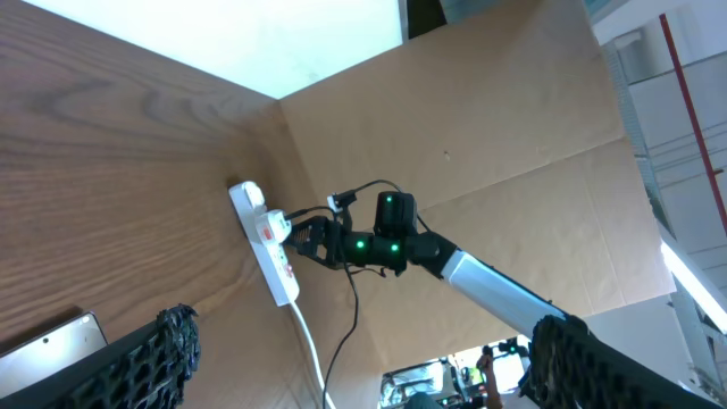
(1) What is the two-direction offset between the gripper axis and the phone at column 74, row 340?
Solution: left by 21.3 centimeters; down by 13.5 centimeters
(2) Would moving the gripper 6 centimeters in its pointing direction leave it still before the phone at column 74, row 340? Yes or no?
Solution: yes
